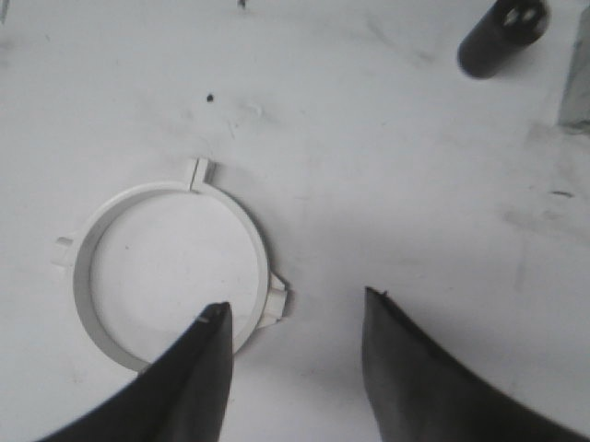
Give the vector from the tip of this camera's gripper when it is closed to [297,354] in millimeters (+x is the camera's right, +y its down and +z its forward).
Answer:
(0, 58, 168)

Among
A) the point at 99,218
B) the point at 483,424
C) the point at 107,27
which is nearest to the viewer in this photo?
the point at 483,424

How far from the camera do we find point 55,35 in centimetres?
29.6

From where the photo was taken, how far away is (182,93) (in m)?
0.294

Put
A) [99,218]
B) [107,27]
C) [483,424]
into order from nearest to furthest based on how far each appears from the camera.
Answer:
[483,424]
[99,218]
[107,27]

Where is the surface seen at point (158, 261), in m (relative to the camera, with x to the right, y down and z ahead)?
(-0.085, 0.032, 0.288)

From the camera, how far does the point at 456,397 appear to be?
2.79 inches

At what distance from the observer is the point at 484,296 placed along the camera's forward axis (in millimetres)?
286

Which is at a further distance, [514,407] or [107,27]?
[107,27]

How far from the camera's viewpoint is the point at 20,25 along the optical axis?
0.297 metres

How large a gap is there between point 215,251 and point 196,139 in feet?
0.240

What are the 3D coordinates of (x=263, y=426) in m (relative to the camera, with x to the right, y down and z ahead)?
(-0.018, 0.134, 0.282)

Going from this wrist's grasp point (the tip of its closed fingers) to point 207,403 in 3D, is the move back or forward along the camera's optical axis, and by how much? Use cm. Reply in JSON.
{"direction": "back", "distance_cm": 2.8}

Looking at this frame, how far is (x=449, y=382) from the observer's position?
75mm

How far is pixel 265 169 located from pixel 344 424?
0.166m

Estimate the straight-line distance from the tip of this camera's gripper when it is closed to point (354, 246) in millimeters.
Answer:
176

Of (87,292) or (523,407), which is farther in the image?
(87,292)

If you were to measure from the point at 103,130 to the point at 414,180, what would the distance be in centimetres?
20.2

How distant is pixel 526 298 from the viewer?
285 mm

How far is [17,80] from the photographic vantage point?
29.5 centimetres

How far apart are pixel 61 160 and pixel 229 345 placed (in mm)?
236

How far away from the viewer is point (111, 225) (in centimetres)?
29.0

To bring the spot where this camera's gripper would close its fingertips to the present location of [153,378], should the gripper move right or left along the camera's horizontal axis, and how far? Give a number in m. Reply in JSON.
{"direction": "left", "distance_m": 0.027}

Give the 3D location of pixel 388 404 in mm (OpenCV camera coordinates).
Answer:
(20, 41, 96)

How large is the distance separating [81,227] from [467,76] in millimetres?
257

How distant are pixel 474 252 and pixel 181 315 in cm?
18.8

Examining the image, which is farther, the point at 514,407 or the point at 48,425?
the point at 48,425
